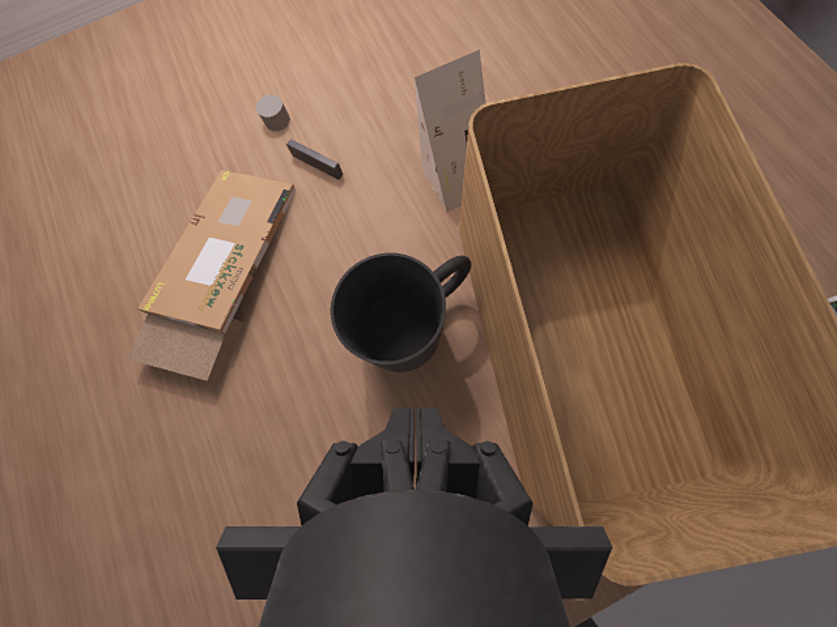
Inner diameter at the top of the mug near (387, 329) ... 7 cm
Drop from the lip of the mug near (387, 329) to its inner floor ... 8 cm
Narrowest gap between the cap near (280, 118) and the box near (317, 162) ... 3 cm
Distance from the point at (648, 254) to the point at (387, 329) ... 23 cm
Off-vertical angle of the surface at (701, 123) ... 0°
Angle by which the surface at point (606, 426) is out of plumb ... 90°
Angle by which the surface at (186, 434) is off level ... 0°
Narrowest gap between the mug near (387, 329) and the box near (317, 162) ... 13 cm
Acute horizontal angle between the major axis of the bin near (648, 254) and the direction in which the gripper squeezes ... 79°
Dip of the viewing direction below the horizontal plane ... 75°
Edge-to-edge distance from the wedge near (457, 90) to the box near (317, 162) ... 8 cm
